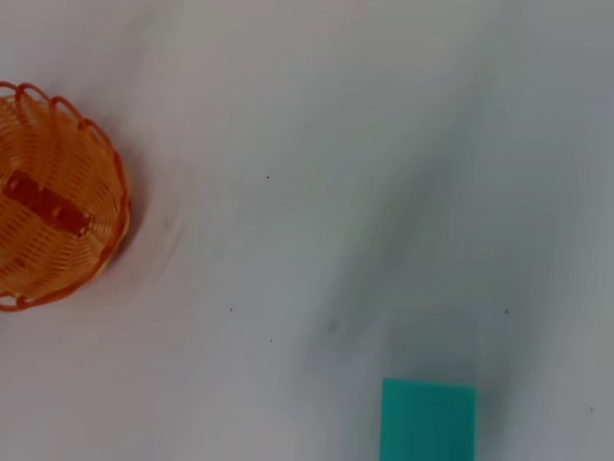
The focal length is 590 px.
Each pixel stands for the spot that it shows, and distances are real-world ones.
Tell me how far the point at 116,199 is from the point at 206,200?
0.167 ft

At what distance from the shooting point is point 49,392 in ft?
1.108

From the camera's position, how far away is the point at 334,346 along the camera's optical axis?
316 millimetres

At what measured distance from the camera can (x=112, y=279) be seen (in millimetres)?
339

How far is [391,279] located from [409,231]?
0.087 ft

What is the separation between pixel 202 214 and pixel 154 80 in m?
0.086

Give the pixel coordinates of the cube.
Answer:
(428,420)

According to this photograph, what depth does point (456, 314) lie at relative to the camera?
12.13 inches

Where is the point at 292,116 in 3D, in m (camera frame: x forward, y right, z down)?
(0.333, 0.000, -0.061)

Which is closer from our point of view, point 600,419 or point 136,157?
point 600,419

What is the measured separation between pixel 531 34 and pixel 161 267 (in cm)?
23.6

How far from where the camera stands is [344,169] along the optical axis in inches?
12.81

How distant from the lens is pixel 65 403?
336 mm

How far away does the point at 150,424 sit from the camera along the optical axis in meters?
0.326

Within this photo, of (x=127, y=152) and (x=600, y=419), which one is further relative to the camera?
(x=127, y=152)

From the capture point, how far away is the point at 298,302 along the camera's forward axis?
1.054 ft

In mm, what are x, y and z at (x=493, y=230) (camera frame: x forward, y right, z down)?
(310, 105, 3)
